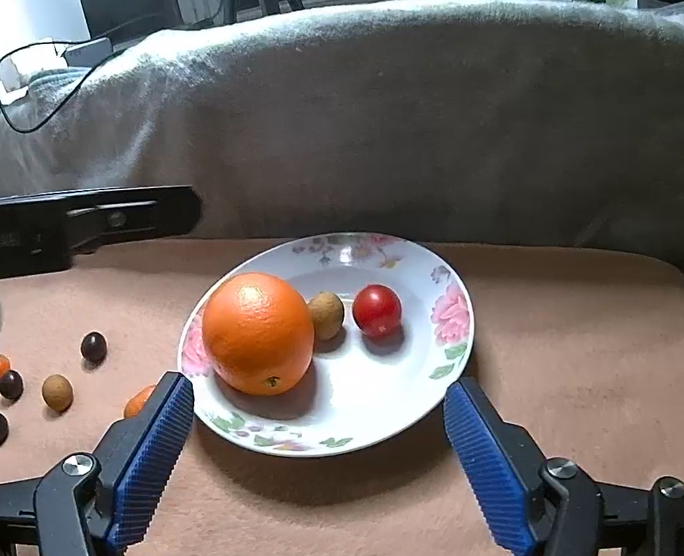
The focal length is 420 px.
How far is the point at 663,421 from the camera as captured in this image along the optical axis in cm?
17.7

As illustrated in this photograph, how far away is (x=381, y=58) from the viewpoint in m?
0.240

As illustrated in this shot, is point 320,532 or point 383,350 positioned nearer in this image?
point 320,532

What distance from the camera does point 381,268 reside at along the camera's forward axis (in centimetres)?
29.4

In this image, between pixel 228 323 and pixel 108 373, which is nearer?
pixel 228 323

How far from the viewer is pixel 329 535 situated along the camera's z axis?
0.172 metres

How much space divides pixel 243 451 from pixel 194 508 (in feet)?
0.142

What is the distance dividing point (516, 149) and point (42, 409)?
39.0 centimetres

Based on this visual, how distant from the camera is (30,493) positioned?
0.191 ft

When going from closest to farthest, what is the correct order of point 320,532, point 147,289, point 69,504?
point 69,504 < point 320,532 < point 147,289

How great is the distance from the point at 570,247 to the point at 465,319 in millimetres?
125

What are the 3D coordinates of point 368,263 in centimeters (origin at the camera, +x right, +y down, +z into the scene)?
(1.9, -1.0, 30.0)

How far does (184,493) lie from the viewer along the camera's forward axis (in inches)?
7.74

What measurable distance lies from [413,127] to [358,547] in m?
0.245

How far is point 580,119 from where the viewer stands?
8.88 inches

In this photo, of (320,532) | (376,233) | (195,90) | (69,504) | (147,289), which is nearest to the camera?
(69,504)

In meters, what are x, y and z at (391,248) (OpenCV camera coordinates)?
(0.035, -0.021, 0.296)

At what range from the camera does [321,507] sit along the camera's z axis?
0.605ft

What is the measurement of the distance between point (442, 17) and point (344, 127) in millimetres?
100

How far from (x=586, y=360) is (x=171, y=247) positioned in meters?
0.352

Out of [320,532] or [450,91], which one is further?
[450,91]

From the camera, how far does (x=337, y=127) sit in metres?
0.276

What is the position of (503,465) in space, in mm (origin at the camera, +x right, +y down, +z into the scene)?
(34, 38, 77)
